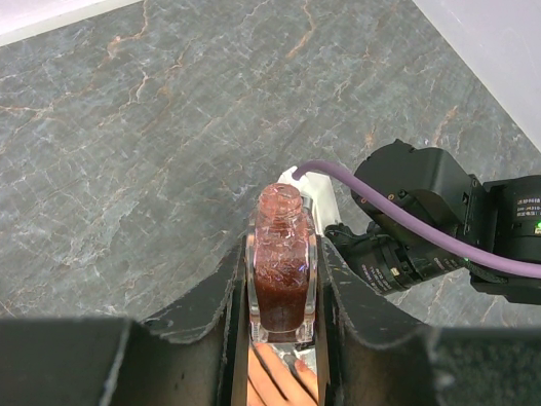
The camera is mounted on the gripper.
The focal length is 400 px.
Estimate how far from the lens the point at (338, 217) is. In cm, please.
38.1 centimeters, roughly.
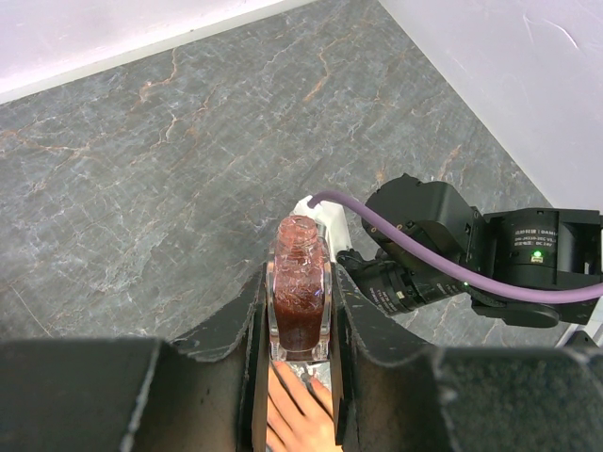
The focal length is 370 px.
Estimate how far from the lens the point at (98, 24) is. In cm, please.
47.7 centimeters, roughly.
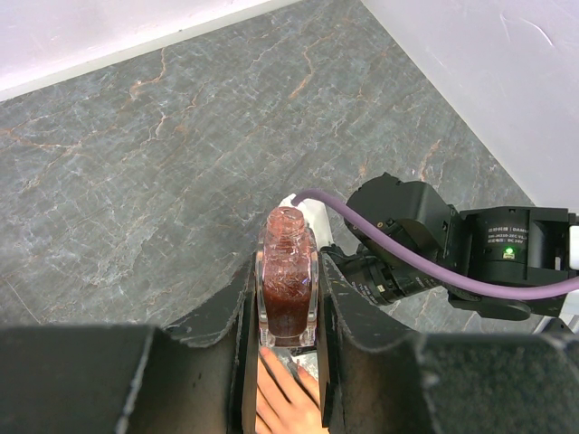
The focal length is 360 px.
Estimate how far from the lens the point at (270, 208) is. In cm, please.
50.1 centimeters, roughly.
